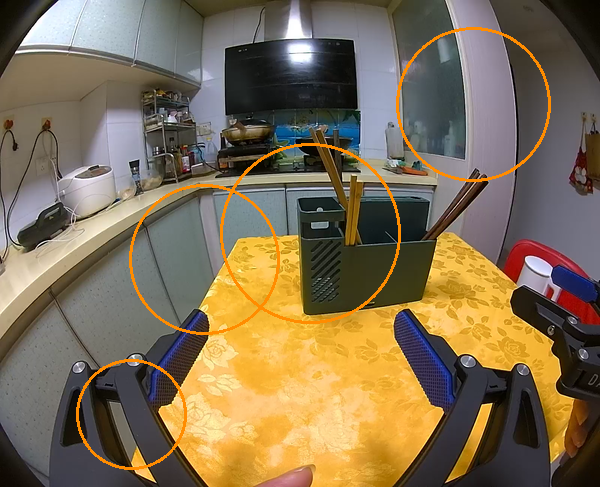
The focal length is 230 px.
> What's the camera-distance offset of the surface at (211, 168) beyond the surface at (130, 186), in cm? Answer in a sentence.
It's 36.0cm deeper.
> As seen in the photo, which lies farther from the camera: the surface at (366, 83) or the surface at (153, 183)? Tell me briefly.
The surface at (366, 83), I'd say.
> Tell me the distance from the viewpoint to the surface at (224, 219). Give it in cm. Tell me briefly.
Looks like 112.8cm.
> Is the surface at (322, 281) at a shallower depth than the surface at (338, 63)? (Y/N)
Y.
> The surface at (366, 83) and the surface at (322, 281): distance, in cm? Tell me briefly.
Straight line: 155.5cm.
